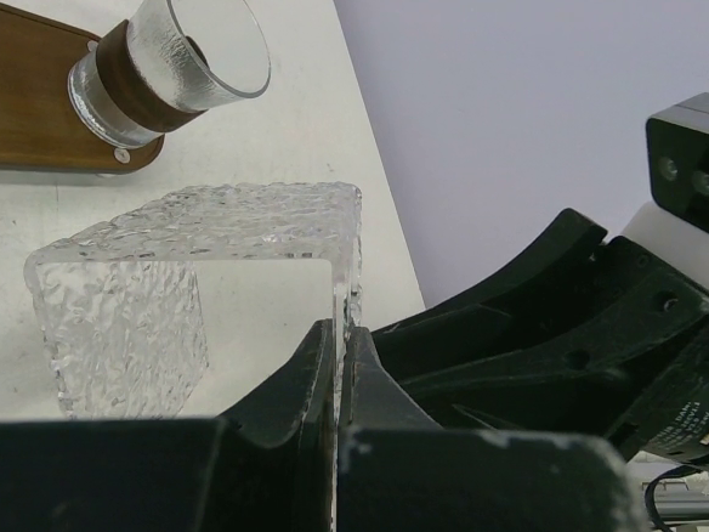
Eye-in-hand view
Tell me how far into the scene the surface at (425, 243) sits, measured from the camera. 82.4 centimetres from the camera.
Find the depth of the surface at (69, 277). About 13.7 centimetres.
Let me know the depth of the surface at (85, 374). 14.4 centimetres, roughly.
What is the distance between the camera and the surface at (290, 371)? It's roughly 10.1 centimetres from the lens.
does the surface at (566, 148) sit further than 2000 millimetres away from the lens No.
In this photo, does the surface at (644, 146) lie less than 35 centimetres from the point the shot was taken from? No.
